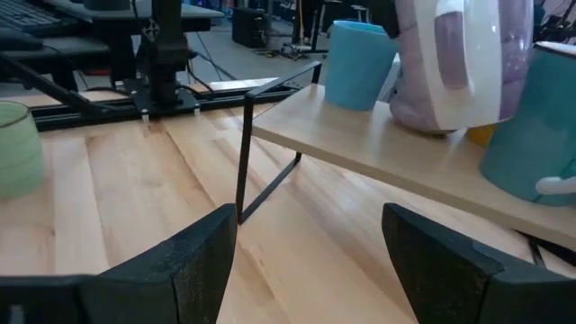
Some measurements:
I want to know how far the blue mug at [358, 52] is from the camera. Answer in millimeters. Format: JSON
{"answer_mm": 345}
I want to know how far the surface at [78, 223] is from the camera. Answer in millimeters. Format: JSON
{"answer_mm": 354}
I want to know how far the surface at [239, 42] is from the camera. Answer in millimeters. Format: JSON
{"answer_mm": 4960}
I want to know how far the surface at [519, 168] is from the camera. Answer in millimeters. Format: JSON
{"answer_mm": 253}
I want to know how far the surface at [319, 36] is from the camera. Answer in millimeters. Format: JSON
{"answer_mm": 5302}
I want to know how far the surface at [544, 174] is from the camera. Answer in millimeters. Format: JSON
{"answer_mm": 242}
